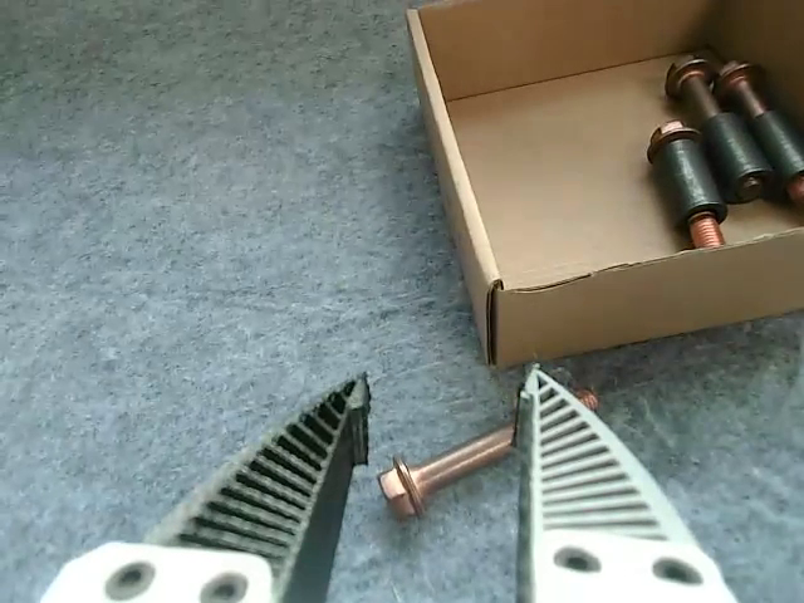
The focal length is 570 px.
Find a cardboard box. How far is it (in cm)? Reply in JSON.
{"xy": [545, 103], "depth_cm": 27.1}
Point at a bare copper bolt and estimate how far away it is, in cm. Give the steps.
Position in the image: (406, 486)
Edges: (383, 493), (493, 462)
Span in pixels = √((493 − 383)² + (493 − 462)²) = 114 px
Real span ≈ 3.6 cm
Depth = focal length × real span ÷ span in pixels = 570 × 3.6 ÷ 114 = 18.0 cm
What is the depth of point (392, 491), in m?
0.17
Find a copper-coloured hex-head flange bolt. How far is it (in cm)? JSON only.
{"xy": [676, 157], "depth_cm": 22.0}
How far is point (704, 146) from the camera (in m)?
0.23
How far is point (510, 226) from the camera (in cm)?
23.3
